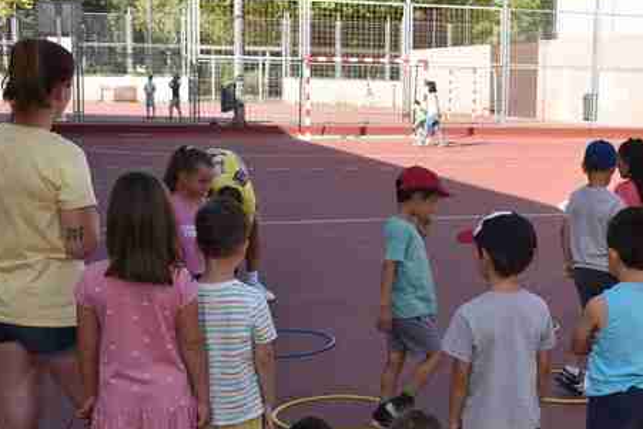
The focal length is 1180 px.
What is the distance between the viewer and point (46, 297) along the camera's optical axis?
4421 mm

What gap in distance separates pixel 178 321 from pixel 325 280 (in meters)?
6.80

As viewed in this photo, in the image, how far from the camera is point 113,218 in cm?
392

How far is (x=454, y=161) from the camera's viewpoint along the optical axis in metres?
25.4

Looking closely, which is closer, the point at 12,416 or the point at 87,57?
the point at 12,416

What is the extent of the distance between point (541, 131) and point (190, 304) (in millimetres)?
32345

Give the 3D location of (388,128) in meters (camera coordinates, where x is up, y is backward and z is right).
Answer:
(2.53, -35.21, 1.99)

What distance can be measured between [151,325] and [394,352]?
2299 millimetres

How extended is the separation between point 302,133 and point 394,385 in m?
28.2

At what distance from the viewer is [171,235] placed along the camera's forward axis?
3.98 metres

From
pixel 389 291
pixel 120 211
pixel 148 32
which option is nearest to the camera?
pixel 120 211

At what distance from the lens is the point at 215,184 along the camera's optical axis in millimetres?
7121

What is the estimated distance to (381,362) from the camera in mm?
7639

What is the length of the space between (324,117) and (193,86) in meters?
5.87

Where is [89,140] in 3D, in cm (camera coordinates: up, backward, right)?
(183, -3063, -573)

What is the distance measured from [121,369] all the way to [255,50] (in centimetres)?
3285

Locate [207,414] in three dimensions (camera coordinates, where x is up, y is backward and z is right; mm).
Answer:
(-679, -4084, -383)

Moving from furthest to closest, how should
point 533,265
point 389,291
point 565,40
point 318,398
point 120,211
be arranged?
point 565,40, point 533,265, point 318,398, point 389,291, point 120,211

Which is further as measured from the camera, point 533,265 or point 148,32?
point 148,32

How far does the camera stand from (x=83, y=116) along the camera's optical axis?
36284 millimetres

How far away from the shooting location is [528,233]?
4220mm

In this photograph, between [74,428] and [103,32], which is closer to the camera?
[74,428]

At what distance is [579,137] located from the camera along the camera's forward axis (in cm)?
3529
